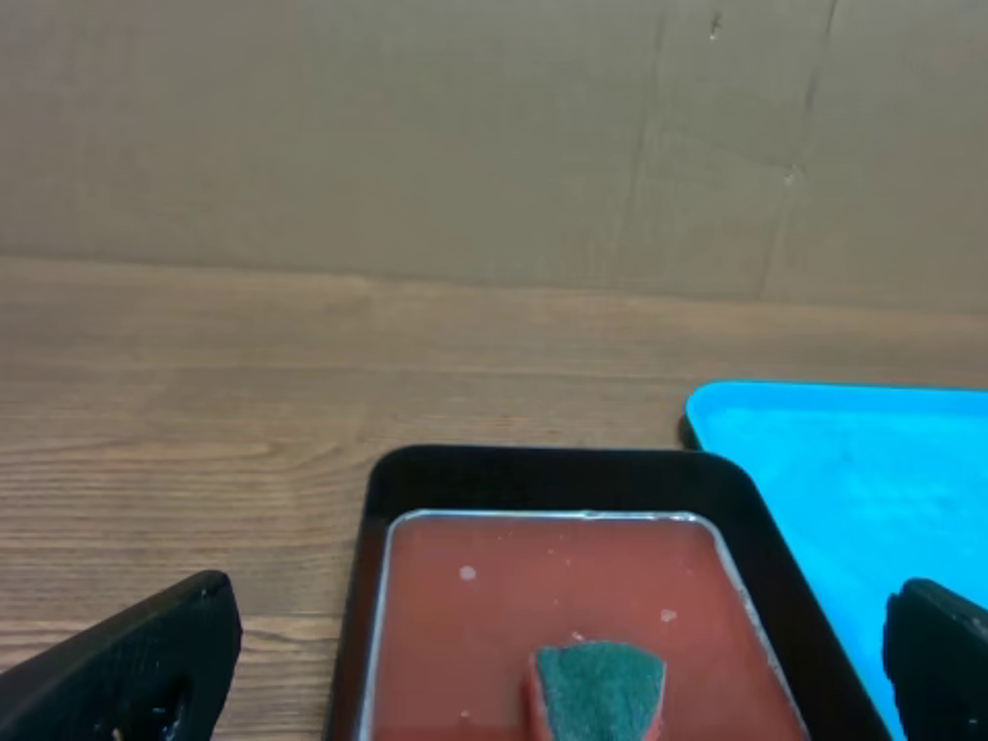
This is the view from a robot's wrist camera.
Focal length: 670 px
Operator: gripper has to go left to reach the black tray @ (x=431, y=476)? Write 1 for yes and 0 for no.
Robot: 1
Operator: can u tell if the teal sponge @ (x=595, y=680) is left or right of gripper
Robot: Right
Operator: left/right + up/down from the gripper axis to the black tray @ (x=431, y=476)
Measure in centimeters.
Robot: Left by 6.6cm and down by 12.1cm
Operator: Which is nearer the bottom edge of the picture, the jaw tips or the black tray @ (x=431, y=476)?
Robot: The jaw tips
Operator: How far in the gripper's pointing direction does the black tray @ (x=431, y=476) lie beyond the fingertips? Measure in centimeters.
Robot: 20.6cm
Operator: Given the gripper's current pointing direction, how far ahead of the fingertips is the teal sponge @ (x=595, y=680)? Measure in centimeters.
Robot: 9.8cm
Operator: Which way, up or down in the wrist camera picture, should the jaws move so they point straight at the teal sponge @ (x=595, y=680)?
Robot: Down
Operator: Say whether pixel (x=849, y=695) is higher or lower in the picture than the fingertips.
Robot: Lower
